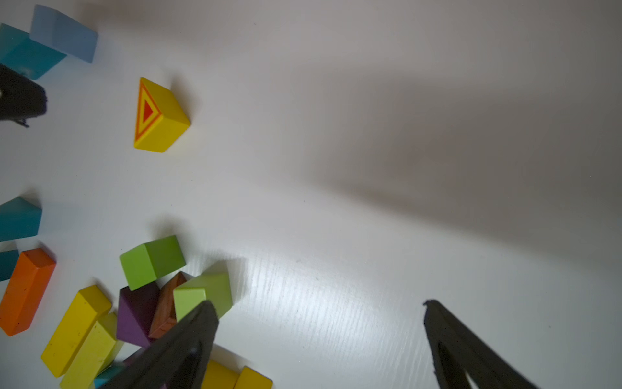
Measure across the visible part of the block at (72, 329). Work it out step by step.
True span ≈ 3.0 cm
Opposite edges: (61, 321), (85, 338)
Span in the image = √((85 - 61)² + (338 - 321)²) = 29 px
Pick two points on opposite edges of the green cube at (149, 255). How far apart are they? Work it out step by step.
True span ≈ 2.9 cm
Opposite edges: (144, 243), (159, 277)
Span in the image = √((159 - 144)² + (277 - 243)²) = 37 px
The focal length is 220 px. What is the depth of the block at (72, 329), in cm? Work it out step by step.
Distance = focal length · true span / span in the image = 220 · 3.0 / 29 = 22.8 cm
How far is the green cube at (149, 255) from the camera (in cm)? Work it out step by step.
Distance = focal length · true span / span in the image = 220 · 2.9 / 37 = 17.2 cm
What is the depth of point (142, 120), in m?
0.182
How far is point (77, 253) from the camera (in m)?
0.228
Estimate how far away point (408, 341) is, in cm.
17.0
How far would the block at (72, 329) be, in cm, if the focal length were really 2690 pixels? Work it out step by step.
Distance = focal length · true span / span in the image = 2690 · 3.0 / 29 = 278.3 cm
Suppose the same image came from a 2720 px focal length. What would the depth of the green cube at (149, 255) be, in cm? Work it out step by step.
Distance = focal length · true span / span in the image = 2720 · 2.9 / 37 = 213.2 cm
